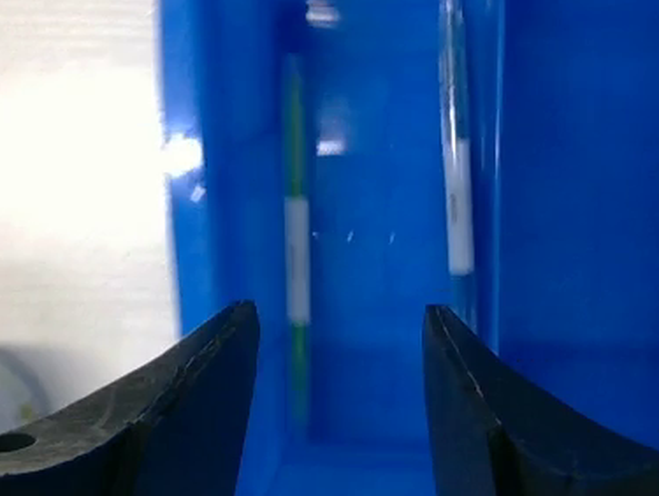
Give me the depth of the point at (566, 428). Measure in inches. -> That's 3.2 inches.
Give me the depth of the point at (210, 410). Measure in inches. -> That's 4.3 inches.
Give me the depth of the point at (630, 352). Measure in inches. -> That's 10.4 inches.
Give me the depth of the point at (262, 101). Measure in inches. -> That's 9.4 inches.
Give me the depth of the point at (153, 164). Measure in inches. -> That's 10.9 inches.
